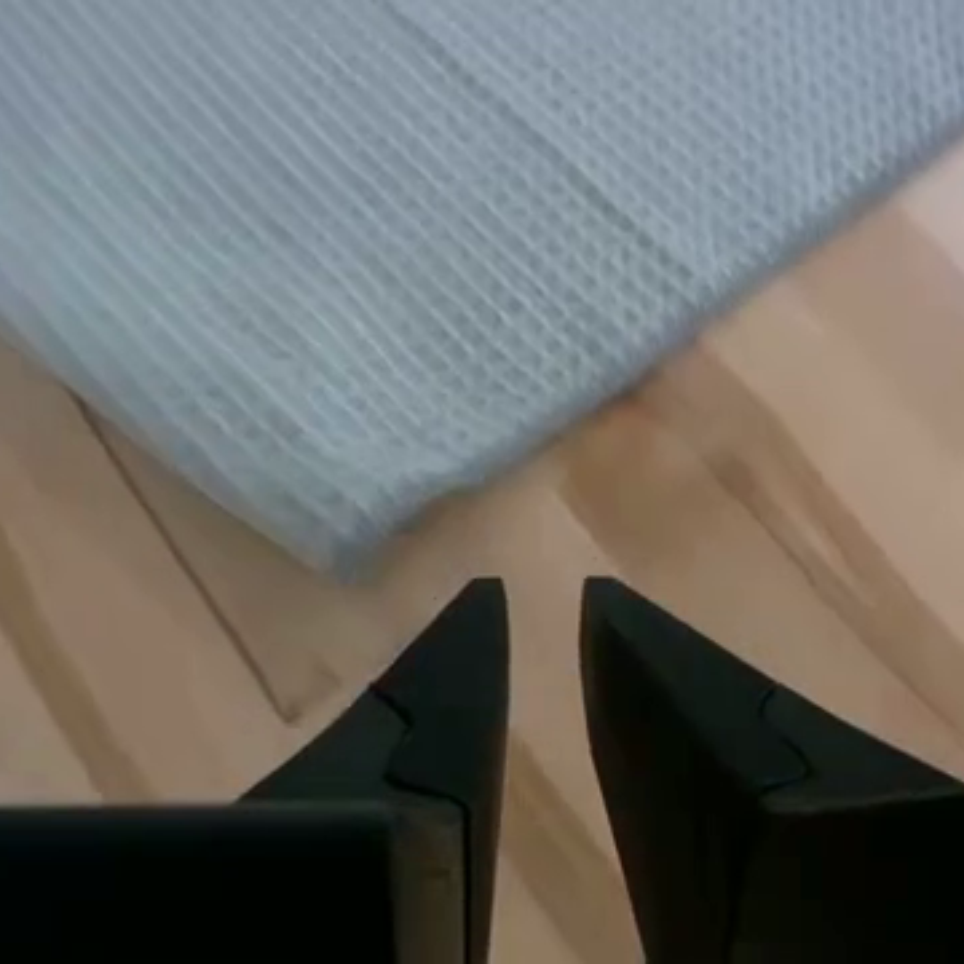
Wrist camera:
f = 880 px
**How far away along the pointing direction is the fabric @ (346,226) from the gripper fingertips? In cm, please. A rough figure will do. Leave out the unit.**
16

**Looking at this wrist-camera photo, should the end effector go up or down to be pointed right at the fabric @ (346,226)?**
up

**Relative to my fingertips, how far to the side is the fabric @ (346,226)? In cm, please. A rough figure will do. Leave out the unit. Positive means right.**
-5

